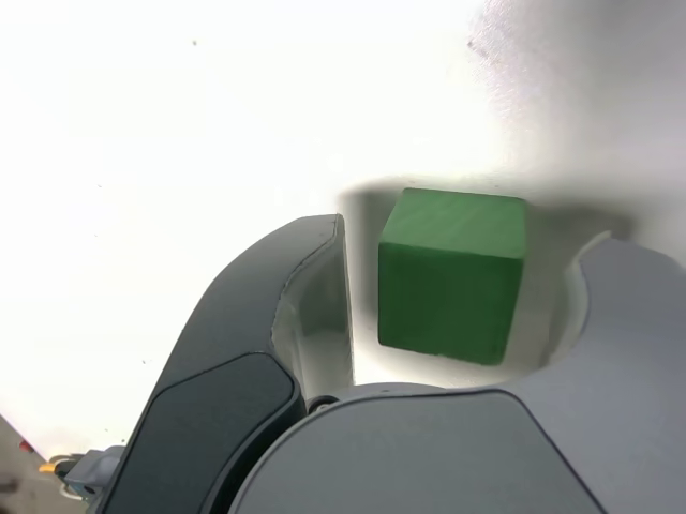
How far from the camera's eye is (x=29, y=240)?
24.4 cm

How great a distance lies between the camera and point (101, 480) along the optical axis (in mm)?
348

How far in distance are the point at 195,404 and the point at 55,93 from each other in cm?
17.8

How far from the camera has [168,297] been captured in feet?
0.749

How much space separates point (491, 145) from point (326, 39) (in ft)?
0.205

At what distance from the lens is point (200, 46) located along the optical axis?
5.79 inches

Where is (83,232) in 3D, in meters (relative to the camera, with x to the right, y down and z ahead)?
(-0.138, -0.013, 0.224)

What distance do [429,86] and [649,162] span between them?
6.8cm

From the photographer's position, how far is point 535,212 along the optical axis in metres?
0.140

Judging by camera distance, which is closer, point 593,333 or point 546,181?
point 593,333

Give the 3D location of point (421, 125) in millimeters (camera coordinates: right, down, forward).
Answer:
(27, -43, 137)

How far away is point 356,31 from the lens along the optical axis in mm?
128

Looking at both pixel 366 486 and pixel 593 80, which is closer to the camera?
pixel 366 486

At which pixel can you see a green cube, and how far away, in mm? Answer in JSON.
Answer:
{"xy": [450, 272], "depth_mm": 115}

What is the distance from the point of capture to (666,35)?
10.5cm

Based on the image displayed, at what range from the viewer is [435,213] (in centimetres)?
13.0

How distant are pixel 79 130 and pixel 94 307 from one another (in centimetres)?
12.0

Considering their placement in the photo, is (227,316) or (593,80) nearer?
(227,316)
